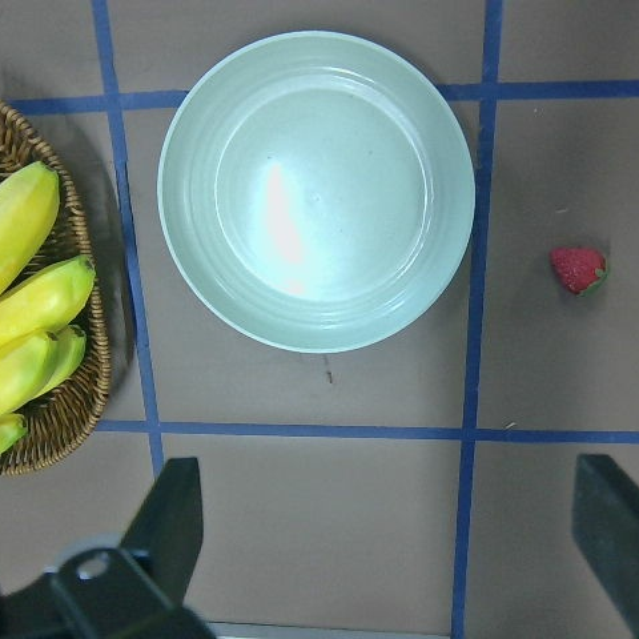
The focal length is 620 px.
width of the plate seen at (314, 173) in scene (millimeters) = 197
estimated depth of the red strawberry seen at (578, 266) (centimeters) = 39
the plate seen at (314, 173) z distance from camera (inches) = 16
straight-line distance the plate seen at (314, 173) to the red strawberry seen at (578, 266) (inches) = 7
